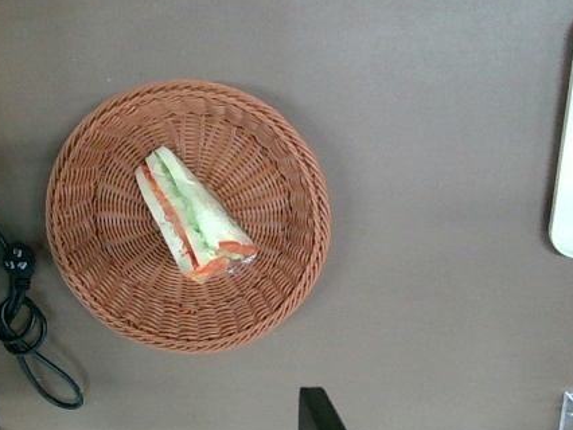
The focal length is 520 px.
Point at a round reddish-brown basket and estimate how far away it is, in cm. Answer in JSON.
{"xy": [236, 143], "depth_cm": 54.9}
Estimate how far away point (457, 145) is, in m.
0.550
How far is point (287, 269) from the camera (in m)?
0.562
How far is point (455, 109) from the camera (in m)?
0.540
